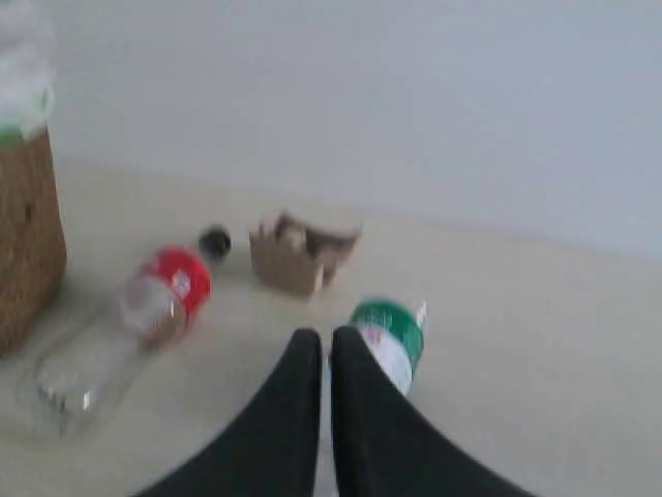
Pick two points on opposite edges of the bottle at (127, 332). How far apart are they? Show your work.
Physical size ≈ 24.4 cm
Edge pixels: (38, 415), (228, 240)
Apparent size = √((228 − 38)² + (415 − 240)²) = 258 px
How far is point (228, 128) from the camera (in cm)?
70.4
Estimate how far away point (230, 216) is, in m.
0.662
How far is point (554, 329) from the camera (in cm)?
49.0
